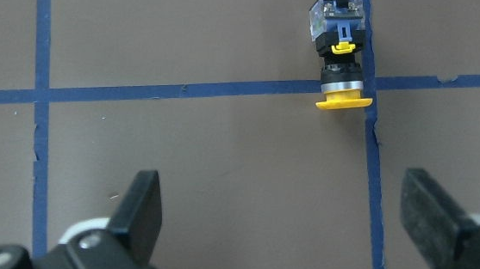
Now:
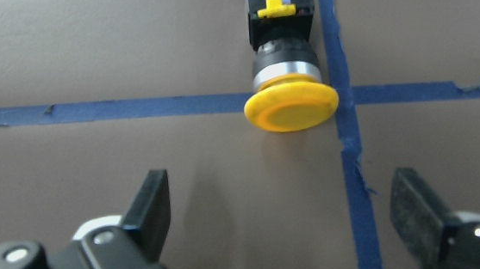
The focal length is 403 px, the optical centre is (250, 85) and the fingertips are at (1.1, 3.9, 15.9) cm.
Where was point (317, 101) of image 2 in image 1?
[361, 105]
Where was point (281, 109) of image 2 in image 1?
[340, 109]
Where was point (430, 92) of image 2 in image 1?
[422, 83]
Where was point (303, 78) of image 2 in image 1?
[354, 91]
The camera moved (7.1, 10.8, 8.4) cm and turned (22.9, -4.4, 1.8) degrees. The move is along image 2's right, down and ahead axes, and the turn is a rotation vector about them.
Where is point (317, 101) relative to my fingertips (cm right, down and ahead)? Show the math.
In image 1: (361, 105)
Lens distortion: small
With the camera's turn undone = (361, 105) rotated by (-22.9, 4.4, -1.8) degrees = (413, 278)
Parallax in y = 278 - 101 = 177 px
Pixels from centre = 278 - 85 = 193 px
Depth = (focal length * move down - pixels from centre * move ahead) / parallax = (403 * 10.8 - 193 * 8.4) / 177 = (4352.4 - 1621.2) / 177 = 2731.2 / 177 = 15.4 cm
Right of the camera = (x - centre x) * depth / focal length = (317 - 250) * 15.4 / 403 = 2.6 cm
Down from the camera = (y - centre y) * depth / focal length = (101 - 85) * 15.4 / 403 = 0.6 cm
Offset = (right, down, depth) - fingertips = (2.6, 0.6, 15.4) - (1.1, 3.9, 15.9) = (1.5, -3.3, -0.5) cm
Between the fingers? no
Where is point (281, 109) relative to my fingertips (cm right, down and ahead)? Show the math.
In image 1: (340, 109)
Lens distortion: small
With the camera's turn undone = (340, 109) rotated by (-22.9, 4.4, -1.8) degrees = (389, 283)
Parallax in y = 283 - 109 = 174 px
Pixels from centre = 283 - 85 = 198 px
Depth = (focal length * move down - pixels from centre * move ahead) / parallax = (403 * 10.8 - 198 * 8.4) / 174 = (4352.4 - 1663.2) / 174 = 2689.2 / 174 = 15.5 cm
Right of the camera = (x - centre x) * depth / focal length = (281 - 250) * 15.5 / 403 = 1.2 cm
Down from the camera = (y - centre y) * depth / focal length = (109 - 85) * 15.5 / 403 = 0.9 cm
Offset = (right, down, depth) - fingertips = (1.2, 0.9, 15.5) - (1.1, 3.9, 15.9) = (0.1, -3.0, -0.4) cm
Between the fingers? no
